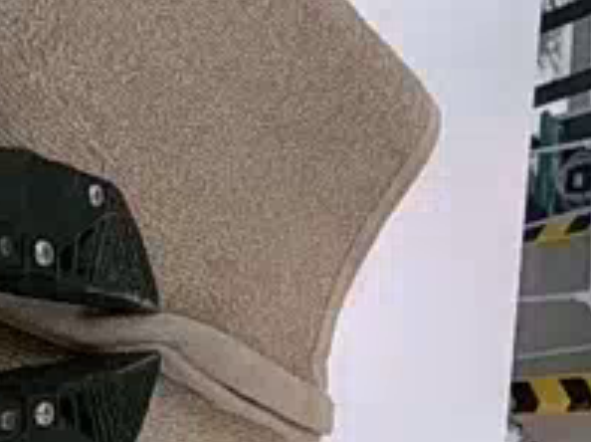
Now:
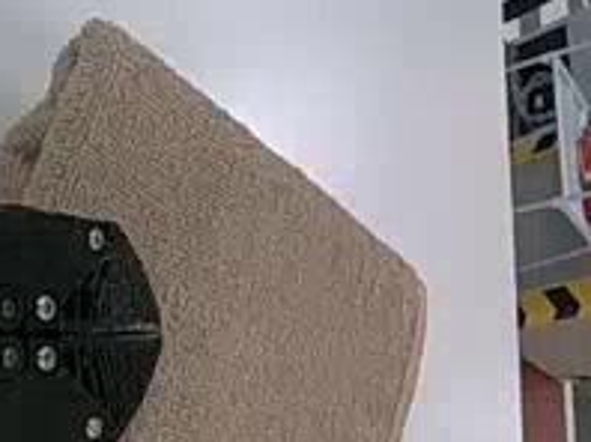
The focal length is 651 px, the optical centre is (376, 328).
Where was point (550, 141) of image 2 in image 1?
[585, 223]
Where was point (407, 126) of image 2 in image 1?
[378, 353]
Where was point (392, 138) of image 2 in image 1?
[354, 377]
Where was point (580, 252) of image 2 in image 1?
out of view
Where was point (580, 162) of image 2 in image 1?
out of view
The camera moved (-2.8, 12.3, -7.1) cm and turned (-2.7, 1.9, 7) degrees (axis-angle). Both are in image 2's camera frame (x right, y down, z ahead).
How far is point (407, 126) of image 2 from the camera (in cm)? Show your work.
Same point in image 1: (378, 353)
Lens distortion: small
Without the rotation = (378, 353) rotated by (2.7, -1.9, -7) degrees = (358, 323)
Disparity in y = 323 - 126 = 197 px
Pixels from centre = 323 - 328 = -5 px
Depth = (focal length × move down - pixels from centre × move ahead) / disparity = (651 × 12.3 - (-5) × (-7.1)) / 197 = (8007.3 - 35.5) / 197 = 7971.8 / 197 = 40.5 cm
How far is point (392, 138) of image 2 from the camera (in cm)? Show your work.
Same point in image 1: (354, 377)
Lens distortion: small
Without the rotation = (354, 377) rotated by (2.7, -1.9, -7) degrees = (337, 350)
Disparity in y = 350 - 138 = 212 px
Pixels from centre = 350 - 328 = 22 px
Depth = (focal length × move down - pixels from centre × move ahead) / disparity = (651 × 12.3 - 22 × (-7.1)) / 212 = (8007.3 - (-156.2)) / 212 = 8163.5 / 212 = 38.5 cm
